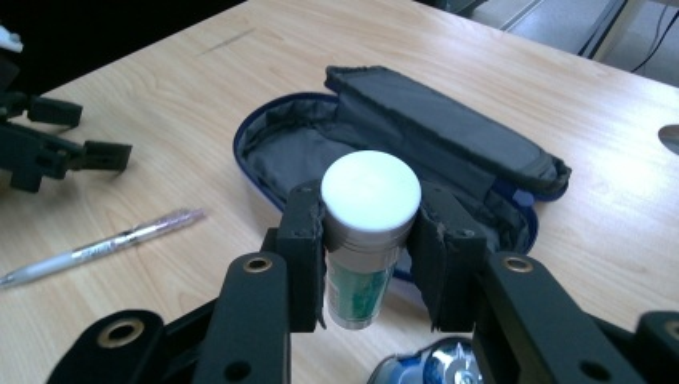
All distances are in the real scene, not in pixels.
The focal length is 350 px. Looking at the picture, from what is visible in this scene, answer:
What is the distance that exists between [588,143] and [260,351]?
0.361 meters

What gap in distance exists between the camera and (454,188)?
26.6cm

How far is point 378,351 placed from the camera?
211 mm

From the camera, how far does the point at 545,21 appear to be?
1.690 m

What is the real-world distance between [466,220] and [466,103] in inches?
11.91

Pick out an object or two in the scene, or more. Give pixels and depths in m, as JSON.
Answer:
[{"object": "open grey case", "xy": [385, 136], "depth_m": 0.290}, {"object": "white-capped tube", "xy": [369, 240], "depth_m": 0.090}]

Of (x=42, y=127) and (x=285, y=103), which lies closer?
(x=285, y=103)

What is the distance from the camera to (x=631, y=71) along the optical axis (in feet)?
4.156

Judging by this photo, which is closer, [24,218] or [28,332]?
[28,332]

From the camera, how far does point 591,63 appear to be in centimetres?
39.0

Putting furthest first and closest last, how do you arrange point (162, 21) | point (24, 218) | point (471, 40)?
point (162, 21)
point (471, 40)
point (24, 218)

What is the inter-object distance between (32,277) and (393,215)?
0.924 feet

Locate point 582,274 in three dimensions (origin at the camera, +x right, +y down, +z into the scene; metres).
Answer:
(0.167, 0.056, 0.236)

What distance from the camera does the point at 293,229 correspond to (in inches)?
3.14

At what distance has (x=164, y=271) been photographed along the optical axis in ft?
0.812

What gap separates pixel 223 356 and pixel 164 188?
0.279m

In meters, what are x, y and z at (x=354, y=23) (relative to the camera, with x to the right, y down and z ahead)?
(0.022, -0.225, 0.459)

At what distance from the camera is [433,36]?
434mm
